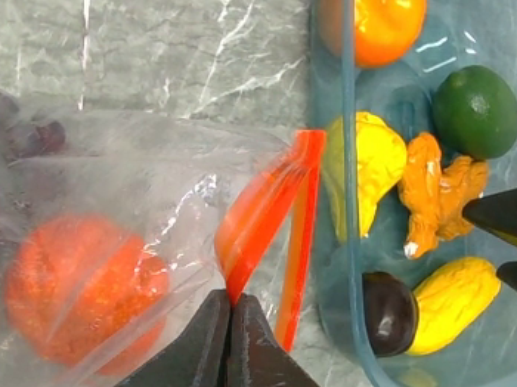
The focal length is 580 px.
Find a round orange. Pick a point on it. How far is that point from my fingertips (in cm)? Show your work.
Where the fingertips would meet: at (236, 306), depth ≈ 14.9 cm
Round orange: at (81, 276), depth ≈ 26.0 cm
Ahead = object depth − fingertip depth = 26.0 − 14.9 = 11.1 cm
Right of the fingertips ≈ -7.4 cm
Down from the fingertips ≈ 0.0 cm
Distance = √(ahead² + right² + down²) = √(11.1² + (-7.4)² + 0.0²) = 13.3 cm
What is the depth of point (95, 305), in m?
0.261
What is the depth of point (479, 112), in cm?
45.8
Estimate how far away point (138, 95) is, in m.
0.358
